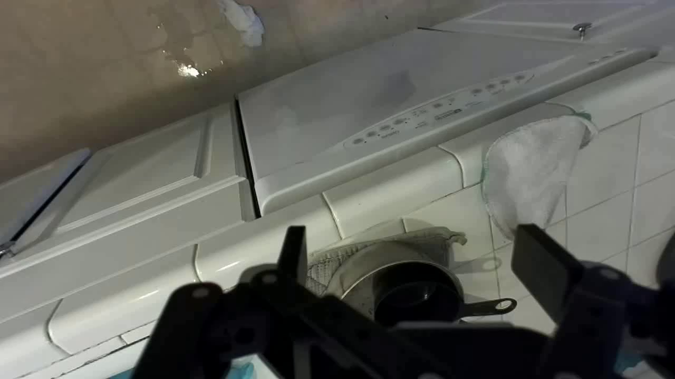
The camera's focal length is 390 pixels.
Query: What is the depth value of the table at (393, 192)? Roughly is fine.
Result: It's 0.43 m away.
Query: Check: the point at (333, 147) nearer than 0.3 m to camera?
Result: no
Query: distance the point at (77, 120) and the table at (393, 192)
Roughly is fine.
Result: About 1.15 m, straight-line.
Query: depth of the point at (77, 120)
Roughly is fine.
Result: Roughly 1.18 m.
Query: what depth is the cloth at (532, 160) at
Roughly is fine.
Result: The depth is 0.44 m.
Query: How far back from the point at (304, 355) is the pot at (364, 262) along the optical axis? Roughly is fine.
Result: My estimate is 0.33 m.
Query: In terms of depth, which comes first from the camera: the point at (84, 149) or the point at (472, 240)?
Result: The nearer one is the point at (472, 240).
